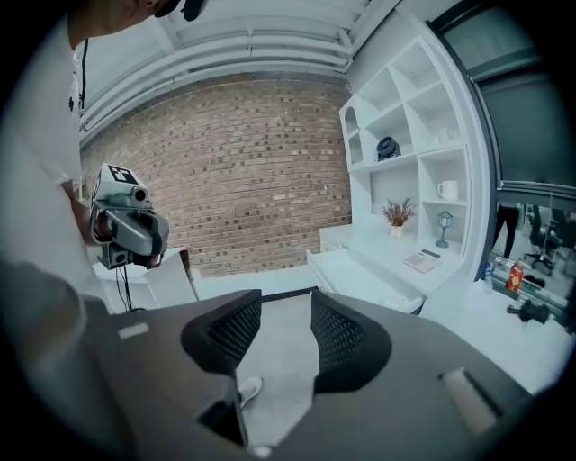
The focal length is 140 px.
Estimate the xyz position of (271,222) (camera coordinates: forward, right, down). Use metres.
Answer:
(1.311, -0.171, -0.031)

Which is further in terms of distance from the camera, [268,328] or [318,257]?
[268,328]

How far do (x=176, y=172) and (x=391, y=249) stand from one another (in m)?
1.841

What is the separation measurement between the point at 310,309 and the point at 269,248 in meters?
0.748

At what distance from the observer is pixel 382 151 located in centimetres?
79.0

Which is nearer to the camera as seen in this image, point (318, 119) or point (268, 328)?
point (268, 328)

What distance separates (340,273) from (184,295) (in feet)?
4.543

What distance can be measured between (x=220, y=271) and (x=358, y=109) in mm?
2004

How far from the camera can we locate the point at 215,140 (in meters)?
1.076

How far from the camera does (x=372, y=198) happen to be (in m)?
1.283

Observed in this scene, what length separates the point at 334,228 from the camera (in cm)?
126.7

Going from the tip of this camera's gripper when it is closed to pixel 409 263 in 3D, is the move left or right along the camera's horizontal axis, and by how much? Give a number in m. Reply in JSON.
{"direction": "right", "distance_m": 0.513}

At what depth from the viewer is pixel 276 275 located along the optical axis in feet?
4.593

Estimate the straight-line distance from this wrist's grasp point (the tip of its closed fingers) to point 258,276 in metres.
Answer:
1.396

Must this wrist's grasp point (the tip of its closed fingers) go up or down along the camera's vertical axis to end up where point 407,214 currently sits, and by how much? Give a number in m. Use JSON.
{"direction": "up", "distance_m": 0.123}

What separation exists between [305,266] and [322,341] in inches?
55.01

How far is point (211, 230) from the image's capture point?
1.229 meters

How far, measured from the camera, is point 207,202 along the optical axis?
1173 millimetres

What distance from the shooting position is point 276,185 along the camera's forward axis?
1.254m

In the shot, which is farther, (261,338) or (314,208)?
(314,208)

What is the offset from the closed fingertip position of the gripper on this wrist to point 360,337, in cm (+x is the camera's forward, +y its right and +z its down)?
(-5.4, 4.3, 0.4)

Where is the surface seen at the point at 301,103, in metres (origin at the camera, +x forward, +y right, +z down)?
(1.130, 0.136, -1.275)

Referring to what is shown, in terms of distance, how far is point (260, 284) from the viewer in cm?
138.5

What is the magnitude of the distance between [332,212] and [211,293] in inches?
63.50

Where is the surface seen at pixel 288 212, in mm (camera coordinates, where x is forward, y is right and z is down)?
(1319, -5, -137)
